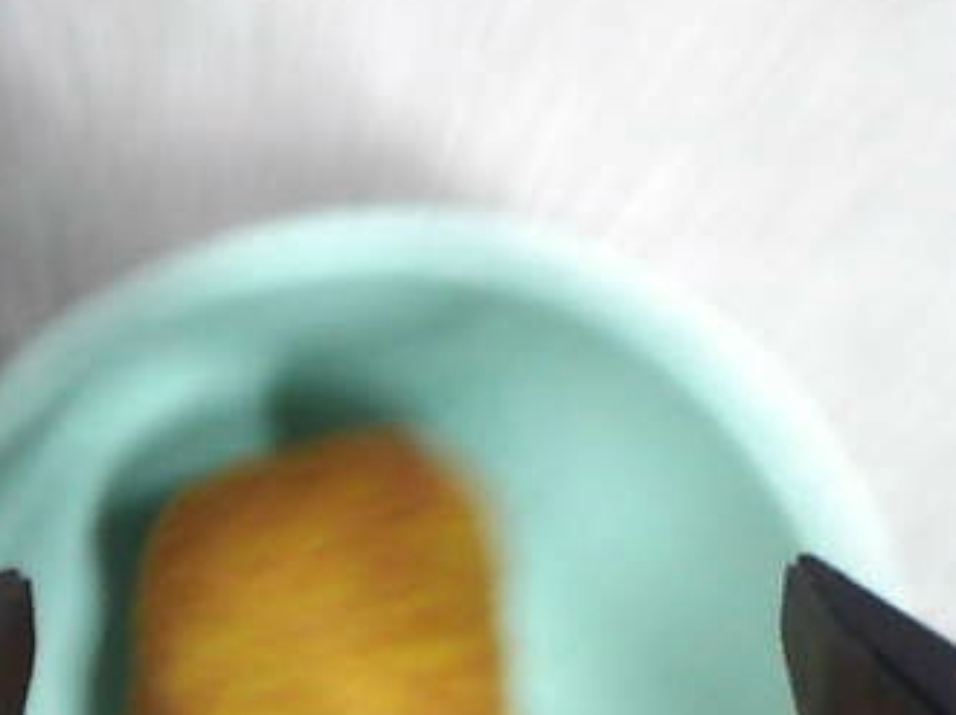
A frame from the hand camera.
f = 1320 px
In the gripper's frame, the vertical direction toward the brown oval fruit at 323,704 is down.
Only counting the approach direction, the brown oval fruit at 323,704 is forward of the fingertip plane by 2.0 cm.
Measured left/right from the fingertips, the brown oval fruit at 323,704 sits 1.1 cm to the left.
